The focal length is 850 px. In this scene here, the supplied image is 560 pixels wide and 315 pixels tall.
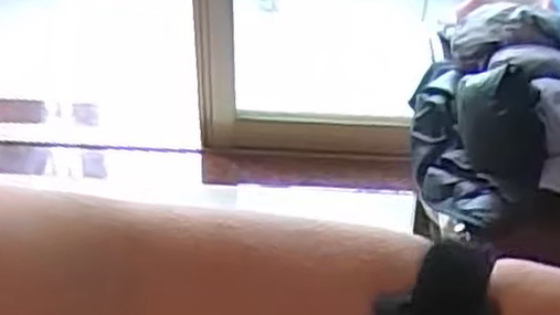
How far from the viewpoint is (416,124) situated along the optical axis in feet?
3.937

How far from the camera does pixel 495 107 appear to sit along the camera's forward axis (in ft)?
3.329

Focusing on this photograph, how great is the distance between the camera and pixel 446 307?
0.826 feet

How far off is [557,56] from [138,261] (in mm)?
876

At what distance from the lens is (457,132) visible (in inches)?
42.81

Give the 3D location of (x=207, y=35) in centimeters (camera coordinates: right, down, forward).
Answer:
(-18.0, -30.3, 212.6)

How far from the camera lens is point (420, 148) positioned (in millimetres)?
1127

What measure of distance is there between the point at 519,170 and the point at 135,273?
834mm

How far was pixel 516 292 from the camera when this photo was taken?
25.3 centimetres

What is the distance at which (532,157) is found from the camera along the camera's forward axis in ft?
3.280

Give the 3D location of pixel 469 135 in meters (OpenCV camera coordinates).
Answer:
(0.241, -0.028, 1.062)

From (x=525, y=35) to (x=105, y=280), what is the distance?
926mm

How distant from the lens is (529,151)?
1.003 m

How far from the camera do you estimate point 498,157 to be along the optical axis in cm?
103.5

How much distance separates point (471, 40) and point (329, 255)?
945 millimetres

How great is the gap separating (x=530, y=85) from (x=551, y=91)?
0.084 ft

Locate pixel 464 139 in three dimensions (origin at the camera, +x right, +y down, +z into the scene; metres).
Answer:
(0.236, -0.023, 1.070)
